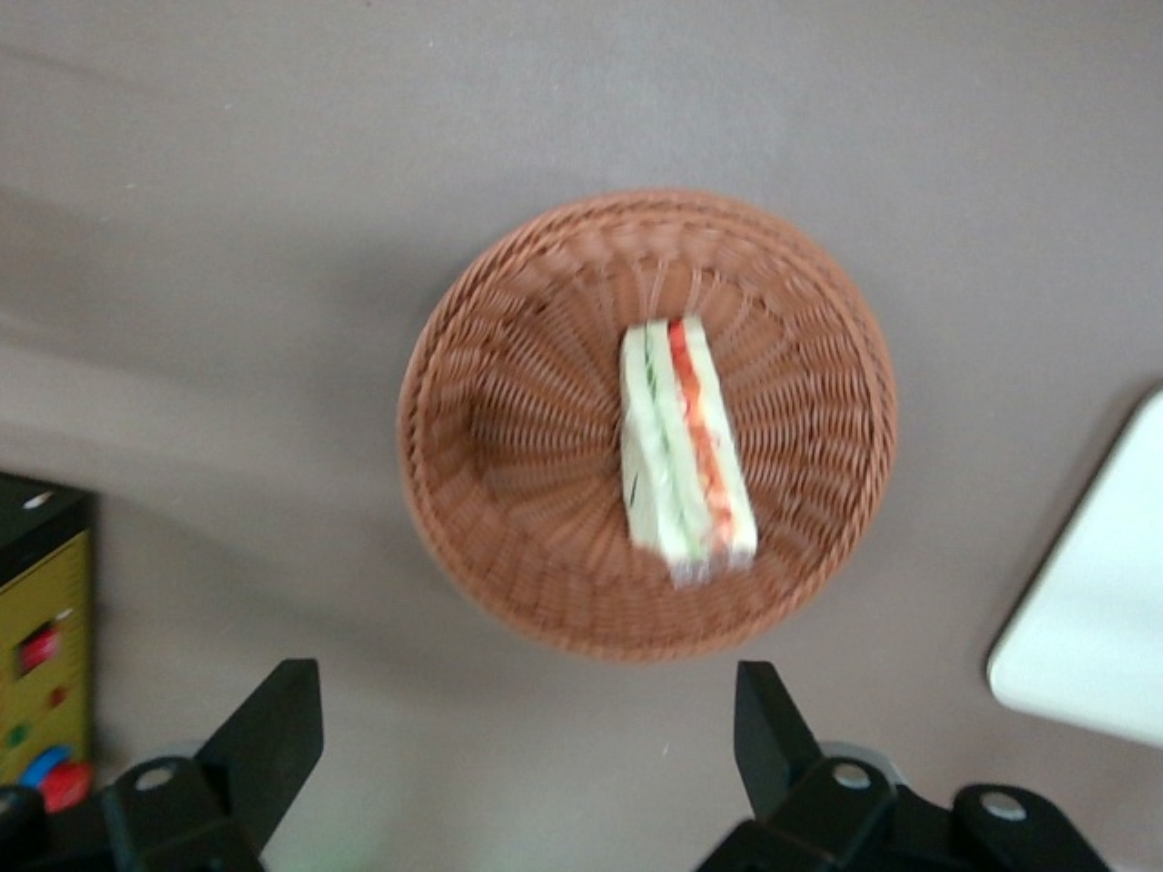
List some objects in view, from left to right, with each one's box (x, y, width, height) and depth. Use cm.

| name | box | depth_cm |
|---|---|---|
| yellow black box | [0, 474, 96, 316] | 43.5 |
| brown wicker basket | [398, 191, 498, 470] | 45.4 |
| wrapped sandwich | [621, 316, 137, 269] | 35.8 |
| white plastic tray | [989, 391, 174, 356] | 52.4 |

